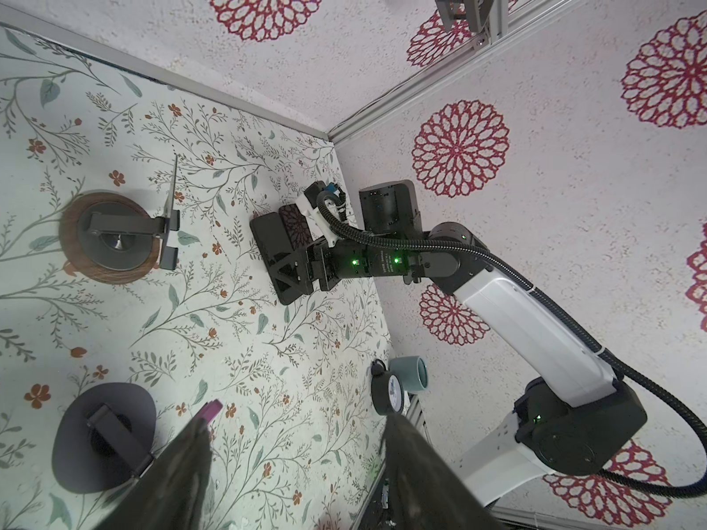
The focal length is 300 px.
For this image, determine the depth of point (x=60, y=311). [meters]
Around 0.224 meters
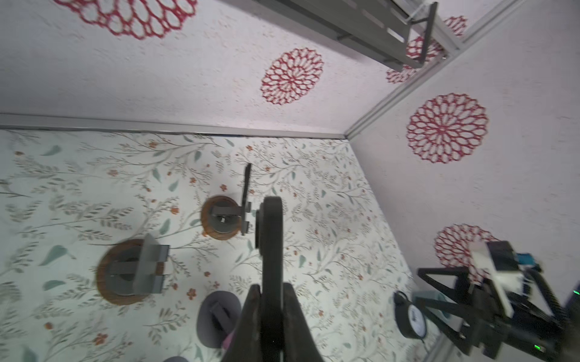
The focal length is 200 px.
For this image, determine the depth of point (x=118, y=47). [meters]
Around 0.330 meters
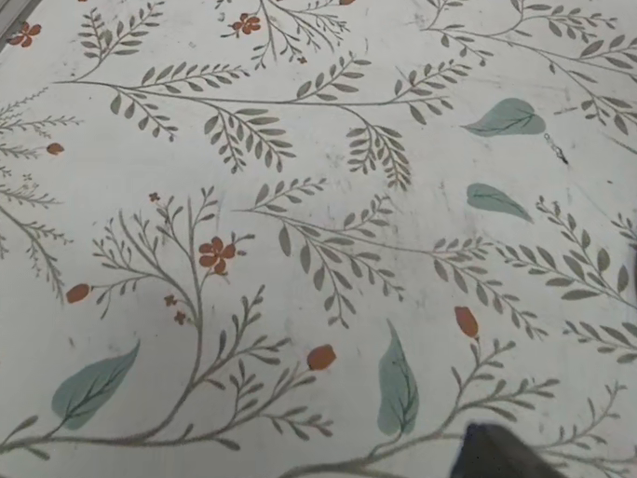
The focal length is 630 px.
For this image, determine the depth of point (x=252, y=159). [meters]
Around 0.251 meters
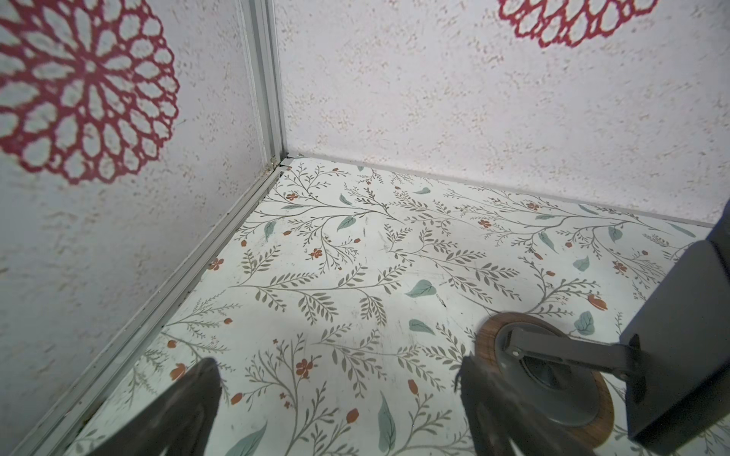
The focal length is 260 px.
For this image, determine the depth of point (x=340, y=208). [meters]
Around 0.345 meters
